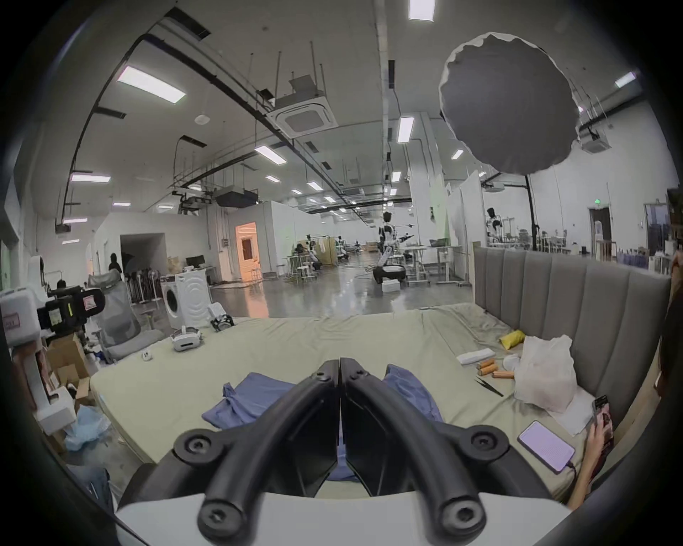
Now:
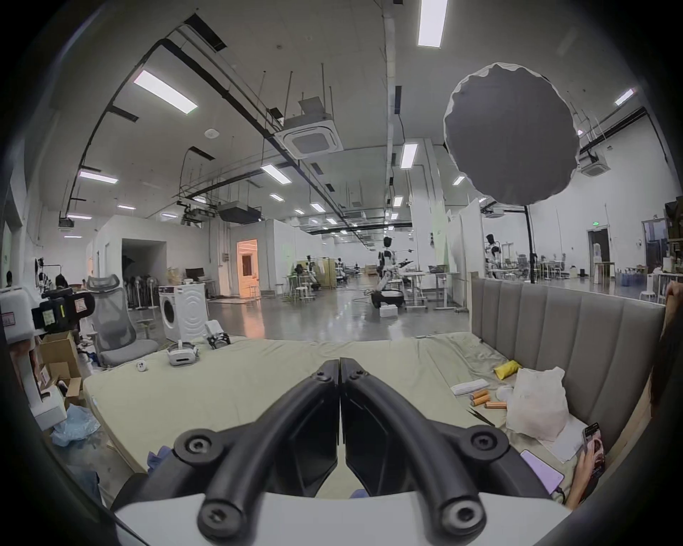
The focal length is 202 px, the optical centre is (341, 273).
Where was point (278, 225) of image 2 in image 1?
[276, 206]
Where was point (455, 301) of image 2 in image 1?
[457, 276]
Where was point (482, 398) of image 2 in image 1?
[489, 367]
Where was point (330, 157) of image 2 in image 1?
[325, 134]
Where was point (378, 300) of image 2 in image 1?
[380, 276]
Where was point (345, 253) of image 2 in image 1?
[345, 231]
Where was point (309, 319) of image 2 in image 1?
[312, 298]
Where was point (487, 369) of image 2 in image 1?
[493, 339]
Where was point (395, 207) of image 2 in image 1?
[393, 183]
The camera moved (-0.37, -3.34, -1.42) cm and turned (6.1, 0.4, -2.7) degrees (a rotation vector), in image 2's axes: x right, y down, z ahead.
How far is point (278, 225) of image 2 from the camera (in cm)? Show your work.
Match in image 1: (276, 206)
Lens distortion: small
With the camera's turn undone = (276, 206) rotated by (-6.1, -0.4, 2.7) degrees = (279, 226)
Disparity in x = 279 - 278 = 1 px, too small to triangulate
Depth ≈ 756.1 cm
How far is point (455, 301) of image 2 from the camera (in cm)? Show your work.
Match in image 1: (457, 276)
Lens distortion: too large to triangulate
Depth ≈ 387.1 cm
